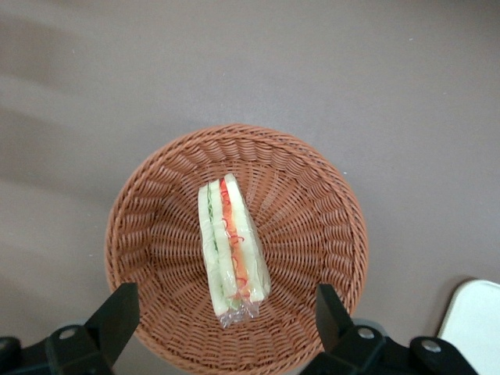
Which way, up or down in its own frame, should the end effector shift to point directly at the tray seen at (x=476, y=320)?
down
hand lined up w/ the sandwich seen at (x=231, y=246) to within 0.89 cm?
No
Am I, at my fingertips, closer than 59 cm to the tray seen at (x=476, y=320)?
Yes
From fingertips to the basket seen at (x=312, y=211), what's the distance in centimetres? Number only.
23.1
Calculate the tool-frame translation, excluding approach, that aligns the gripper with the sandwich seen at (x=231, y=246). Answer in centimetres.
left: 0.7 / down: 2.1
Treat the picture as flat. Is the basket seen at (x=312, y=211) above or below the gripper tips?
Above
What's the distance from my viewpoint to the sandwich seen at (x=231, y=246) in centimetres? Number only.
29.0
